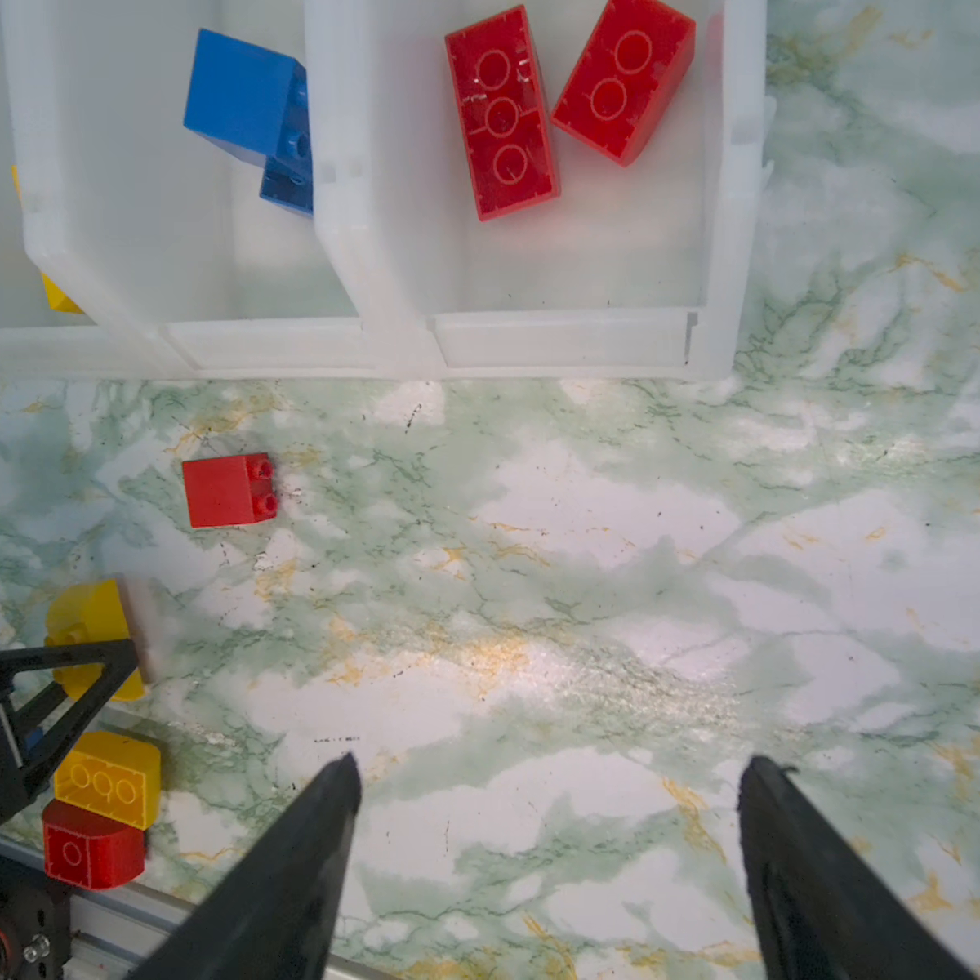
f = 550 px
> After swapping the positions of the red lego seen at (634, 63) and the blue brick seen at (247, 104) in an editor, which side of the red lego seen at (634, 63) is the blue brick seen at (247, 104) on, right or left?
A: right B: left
A
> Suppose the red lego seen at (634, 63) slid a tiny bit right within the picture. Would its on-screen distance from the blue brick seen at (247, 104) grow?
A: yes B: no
A
